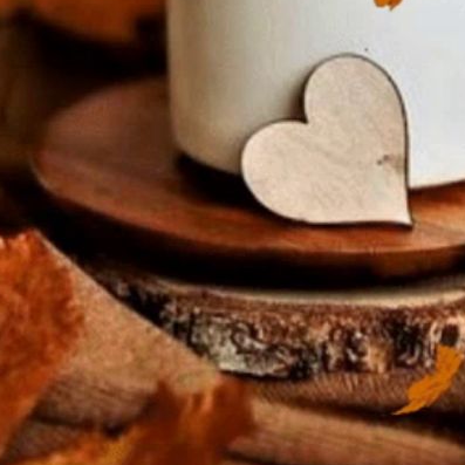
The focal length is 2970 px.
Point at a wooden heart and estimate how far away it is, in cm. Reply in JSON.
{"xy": [335, 150], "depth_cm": 68.8}
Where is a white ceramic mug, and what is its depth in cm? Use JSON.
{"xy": [335, 13], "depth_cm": 69.0}
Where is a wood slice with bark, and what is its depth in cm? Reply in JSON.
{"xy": [363, 312], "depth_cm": 67.0}
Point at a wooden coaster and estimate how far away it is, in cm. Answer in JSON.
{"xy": [248, 239], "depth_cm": 67.7}
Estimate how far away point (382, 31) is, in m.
0.691
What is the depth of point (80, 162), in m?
0.725
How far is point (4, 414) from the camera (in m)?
0.630
